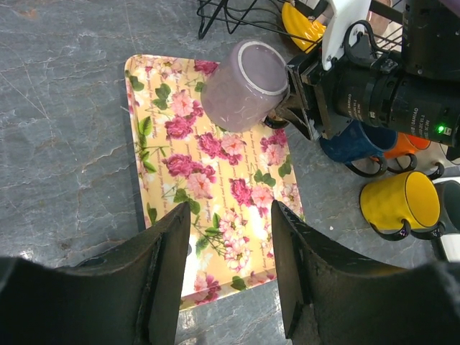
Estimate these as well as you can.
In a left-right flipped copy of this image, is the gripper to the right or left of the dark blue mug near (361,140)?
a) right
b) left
a
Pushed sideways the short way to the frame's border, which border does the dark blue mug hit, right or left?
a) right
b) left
a
